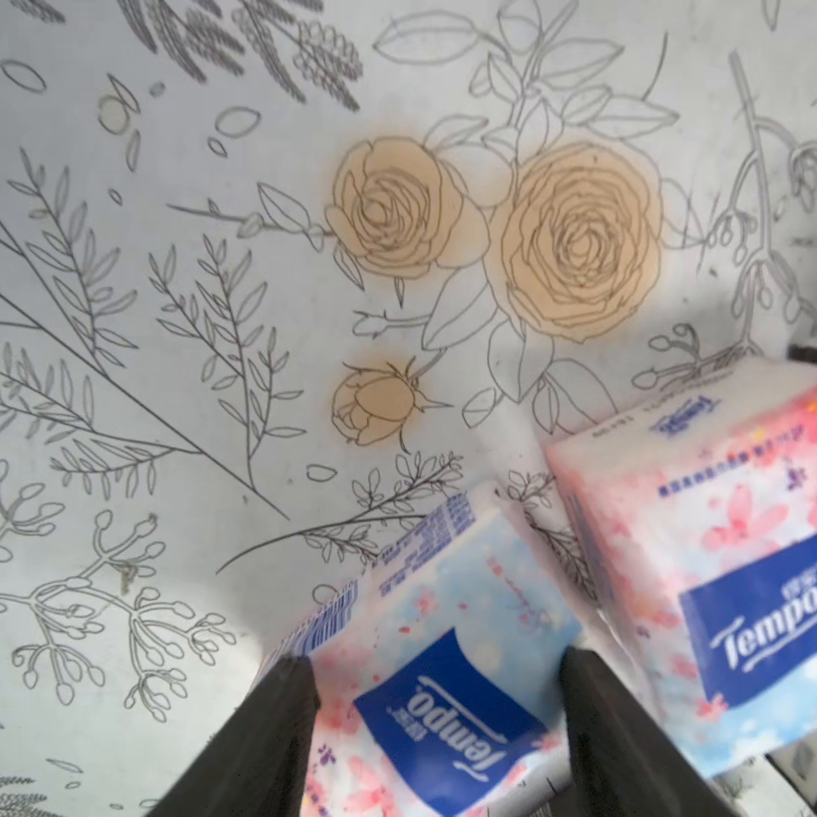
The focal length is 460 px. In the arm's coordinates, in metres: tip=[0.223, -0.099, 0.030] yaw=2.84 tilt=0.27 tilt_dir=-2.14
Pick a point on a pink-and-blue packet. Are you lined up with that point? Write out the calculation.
Pink-and-blue packet: pixel (447, 637)
Where the gripper would land: (429, 671)
Offset right in the image: about 0.003 m
Offset up in the image: about 0.011 m
Image right, in the arm's axes = (cos(yaw), sin(yaw)) = (cos(2.84), sin(2.84)) = (-0.955, 0.297)
Image up, in the arm's axes = (-sin(yaw), cos(yaw)) = (-0.297, -0.955)
Move = offset right * image right + offset up * image up = 0.003 * (-0.955, 0.297) + 0.011 * (-0.297, -0.955) = (-0.006, -0.010) m
Target = tip + move = (0.223, -0.099) + (-0.006, -0.010) = (0.217, -0.109) m
Length of the move = sqrt((-0.006)^2 + (-0.010)^2) = 0.012 m
Lined up (within 0.02 m)? 0.012 < 0.02, so yes
